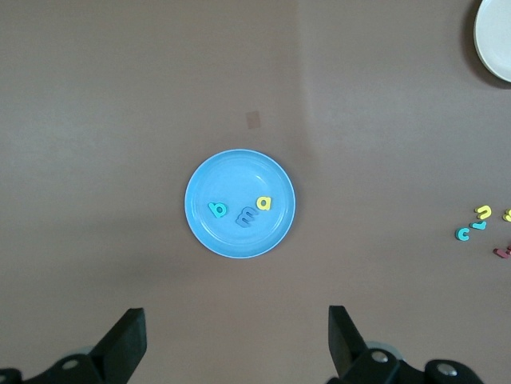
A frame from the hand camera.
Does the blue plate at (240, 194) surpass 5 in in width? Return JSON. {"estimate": true}
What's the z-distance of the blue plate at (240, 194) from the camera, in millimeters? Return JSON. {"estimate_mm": 573}
